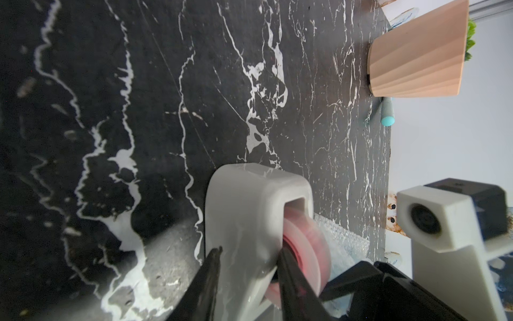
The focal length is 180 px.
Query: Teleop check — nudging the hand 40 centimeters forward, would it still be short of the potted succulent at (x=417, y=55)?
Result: no
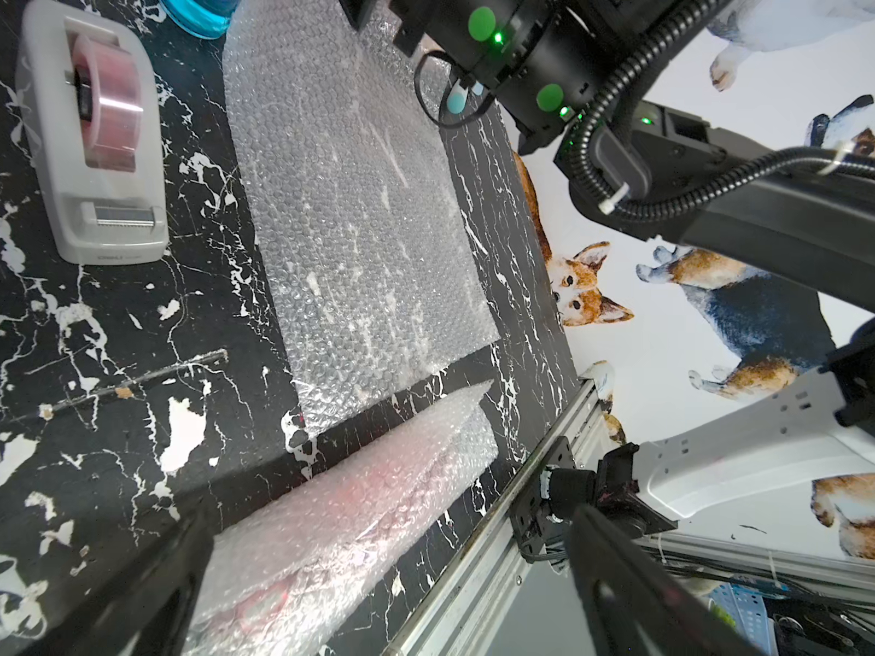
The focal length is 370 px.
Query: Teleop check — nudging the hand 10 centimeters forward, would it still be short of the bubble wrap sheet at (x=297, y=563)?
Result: no
